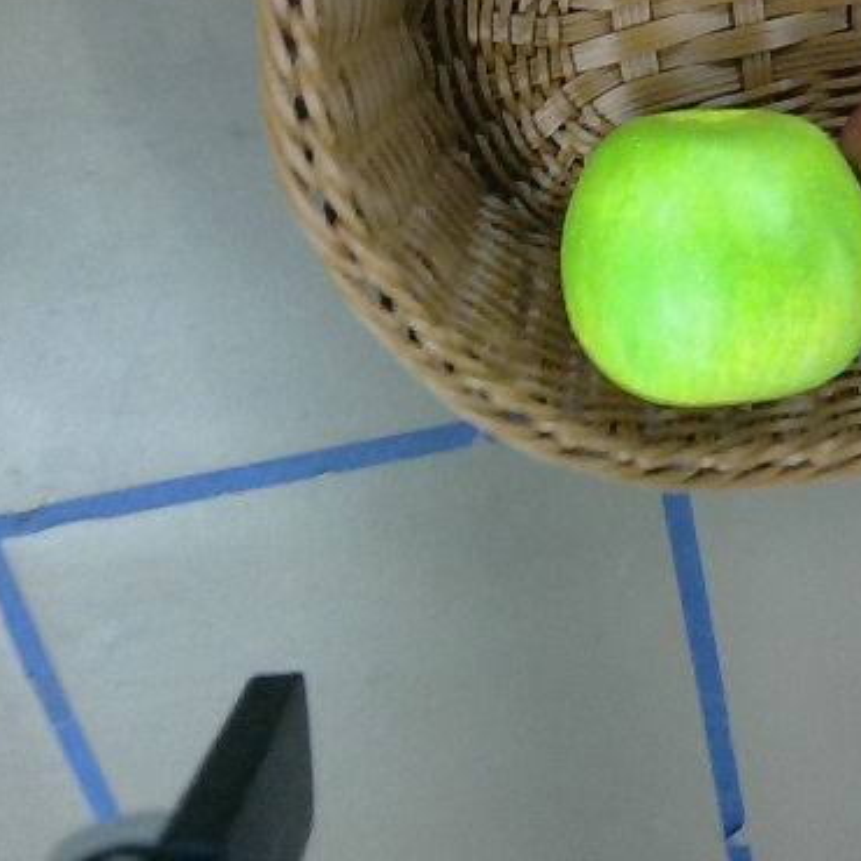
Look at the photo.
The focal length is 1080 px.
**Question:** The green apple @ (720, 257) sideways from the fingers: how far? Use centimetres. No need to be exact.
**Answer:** 3 to the right

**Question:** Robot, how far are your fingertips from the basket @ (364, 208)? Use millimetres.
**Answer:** 148

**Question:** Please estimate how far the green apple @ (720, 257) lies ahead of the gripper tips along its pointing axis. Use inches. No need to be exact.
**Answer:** 4

